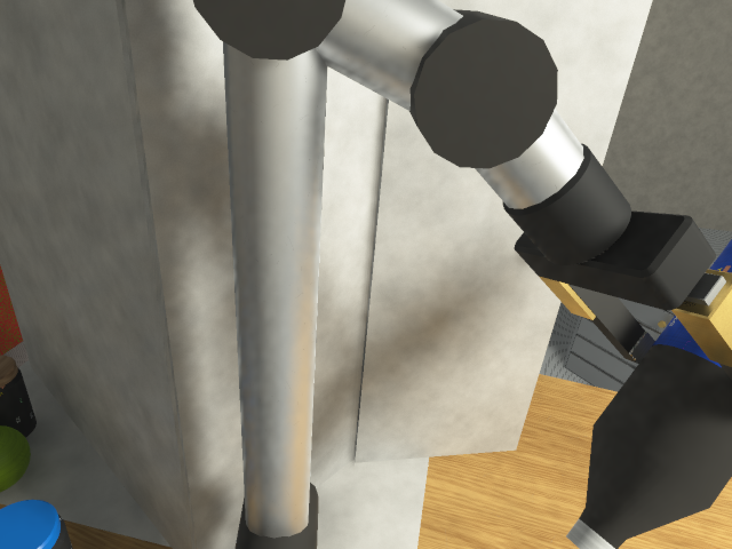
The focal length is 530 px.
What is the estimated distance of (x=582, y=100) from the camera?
52.8 cm

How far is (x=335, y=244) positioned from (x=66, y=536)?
0.389m

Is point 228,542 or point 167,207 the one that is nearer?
point 167,207

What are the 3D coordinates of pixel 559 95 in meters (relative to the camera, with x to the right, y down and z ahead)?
(0.191, -0.177, 0.522)

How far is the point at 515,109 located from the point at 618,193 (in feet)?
0.311

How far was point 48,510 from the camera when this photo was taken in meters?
0.512

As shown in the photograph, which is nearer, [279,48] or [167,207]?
[279,48]

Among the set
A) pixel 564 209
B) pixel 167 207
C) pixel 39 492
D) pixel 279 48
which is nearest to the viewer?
pixel 279 48

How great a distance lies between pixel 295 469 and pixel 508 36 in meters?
0.318

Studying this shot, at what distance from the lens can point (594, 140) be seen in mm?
552

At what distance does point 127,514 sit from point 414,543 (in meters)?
0.353

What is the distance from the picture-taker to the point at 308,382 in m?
0.362

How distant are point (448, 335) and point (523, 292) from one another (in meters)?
0.104

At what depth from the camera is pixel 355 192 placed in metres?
0.525

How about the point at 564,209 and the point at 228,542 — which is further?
the point at 228,542

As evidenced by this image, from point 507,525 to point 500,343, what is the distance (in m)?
0.232

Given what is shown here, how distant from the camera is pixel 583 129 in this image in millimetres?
544

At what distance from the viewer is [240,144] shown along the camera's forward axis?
0.896 feet

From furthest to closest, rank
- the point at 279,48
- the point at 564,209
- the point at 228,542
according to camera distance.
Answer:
the point at 228,542 → the point at 564,209 → the point at 279,48

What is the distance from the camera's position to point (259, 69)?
25.1cm

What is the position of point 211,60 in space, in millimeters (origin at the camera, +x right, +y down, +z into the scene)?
(-105, -145, 359)

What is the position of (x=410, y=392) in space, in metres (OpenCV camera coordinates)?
(0.057, 0.154, 0.689)

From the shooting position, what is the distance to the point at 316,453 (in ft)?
2.183
